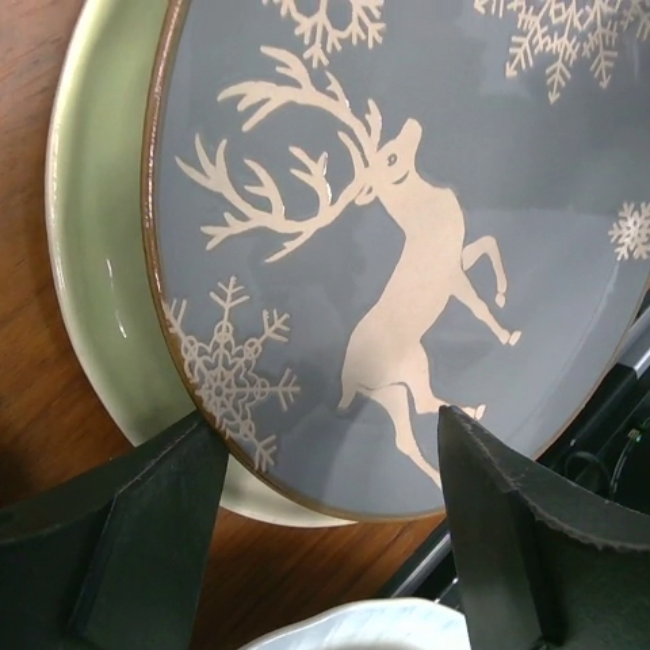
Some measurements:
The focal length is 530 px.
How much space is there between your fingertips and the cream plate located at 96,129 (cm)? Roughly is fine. Around 9 centimetres
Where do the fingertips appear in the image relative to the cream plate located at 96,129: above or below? Below
